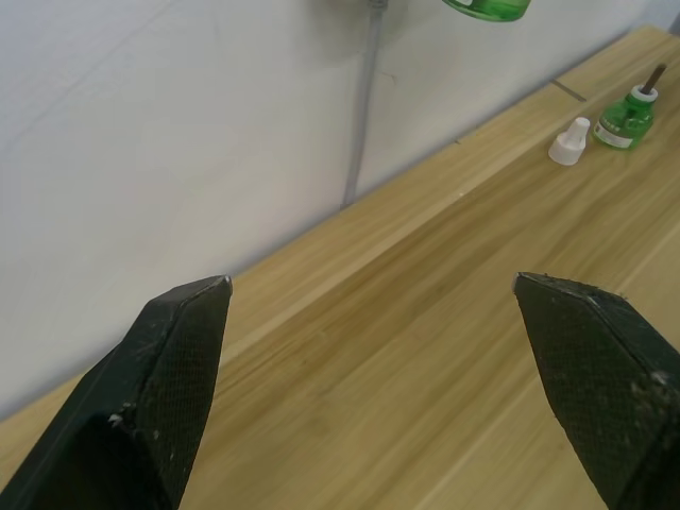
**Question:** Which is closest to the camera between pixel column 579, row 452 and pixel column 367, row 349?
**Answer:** pixel column 579, row 452

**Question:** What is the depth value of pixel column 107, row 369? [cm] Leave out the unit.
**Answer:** 6.3

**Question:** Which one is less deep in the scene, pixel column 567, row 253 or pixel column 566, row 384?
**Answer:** pixel column 566, row 384

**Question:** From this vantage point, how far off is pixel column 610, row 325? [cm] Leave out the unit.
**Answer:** 7.0

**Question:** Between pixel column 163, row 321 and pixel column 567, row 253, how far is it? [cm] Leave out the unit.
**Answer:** 36.0

